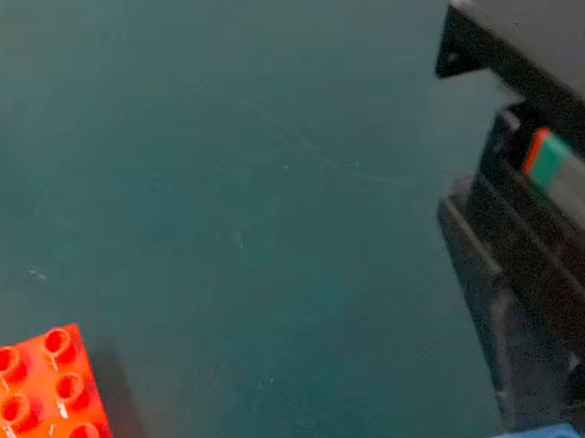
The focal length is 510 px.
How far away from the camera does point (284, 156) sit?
27.4cm

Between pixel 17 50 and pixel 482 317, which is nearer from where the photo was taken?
pixel 482 317

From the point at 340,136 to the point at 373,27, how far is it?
13.0 centimetres

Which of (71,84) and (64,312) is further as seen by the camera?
(71,84)

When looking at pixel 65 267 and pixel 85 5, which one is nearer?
pixel 65 267

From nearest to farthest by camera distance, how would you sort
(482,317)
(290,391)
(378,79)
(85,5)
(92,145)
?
(482,317)
(290,391)
(92,145)
(378,79)
(85,5)

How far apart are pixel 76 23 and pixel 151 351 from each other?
26.9cm

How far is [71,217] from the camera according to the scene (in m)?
0.22

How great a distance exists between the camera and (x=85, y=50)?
326 mm

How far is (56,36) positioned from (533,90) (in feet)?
1.07

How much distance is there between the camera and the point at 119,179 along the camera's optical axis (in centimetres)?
24.2

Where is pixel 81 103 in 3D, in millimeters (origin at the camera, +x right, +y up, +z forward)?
(-123, 64, 284)

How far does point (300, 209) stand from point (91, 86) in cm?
15.2

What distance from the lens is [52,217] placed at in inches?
8.52

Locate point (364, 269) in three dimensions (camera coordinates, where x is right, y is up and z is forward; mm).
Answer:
(27, -20, 228)

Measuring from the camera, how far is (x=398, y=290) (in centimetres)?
22.4

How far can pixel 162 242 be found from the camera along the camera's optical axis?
21.8 centimetres

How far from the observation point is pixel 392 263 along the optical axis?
23.4 centimetres

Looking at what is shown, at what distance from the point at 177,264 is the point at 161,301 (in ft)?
0.07

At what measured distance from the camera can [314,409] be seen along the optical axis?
179 millimetres

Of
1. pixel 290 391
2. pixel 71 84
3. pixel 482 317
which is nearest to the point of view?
pixel 482 317

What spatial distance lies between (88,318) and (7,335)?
0.102ft

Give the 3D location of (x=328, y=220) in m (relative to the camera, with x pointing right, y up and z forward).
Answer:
(0.014, -0.001, 0.245)
